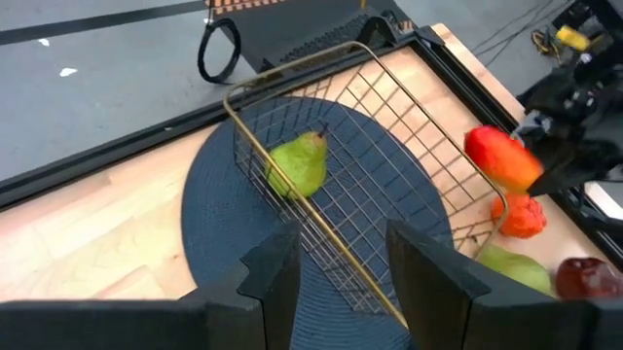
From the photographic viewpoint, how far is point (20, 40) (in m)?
1.257

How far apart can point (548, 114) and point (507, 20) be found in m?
3.387

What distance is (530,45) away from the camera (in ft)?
9.714

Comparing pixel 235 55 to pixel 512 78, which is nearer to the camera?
pixel 235 55

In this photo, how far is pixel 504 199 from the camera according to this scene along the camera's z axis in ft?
1.211

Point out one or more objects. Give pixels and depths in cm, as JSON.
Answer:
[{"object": "green pear", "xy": [296, 166], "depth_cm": 35.4}]

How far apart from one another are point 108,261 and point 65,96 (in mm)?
1261

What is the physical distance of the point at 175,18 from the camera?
5.270 feet

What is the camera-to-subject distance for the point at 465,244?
481 millimetres

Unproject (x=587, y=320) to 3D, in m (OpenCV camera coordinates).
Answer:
(0.031, 0.016, 0.036)

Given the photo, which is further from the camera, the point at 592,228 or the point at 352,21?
the point at 352,21

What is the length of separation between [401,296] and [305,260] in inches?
11.53

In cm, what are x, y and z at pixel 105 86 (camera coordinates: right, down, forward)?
(-86.8, -38.4, 130.0)

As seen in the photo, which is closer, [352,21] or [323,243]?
[323,243]

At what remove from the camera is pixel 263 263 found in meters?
0.071

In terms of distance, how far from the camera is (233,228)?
359 millimetres

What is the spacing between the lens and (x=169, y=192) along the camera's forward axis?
353 mm

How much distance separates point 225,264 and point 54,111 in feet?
4.161
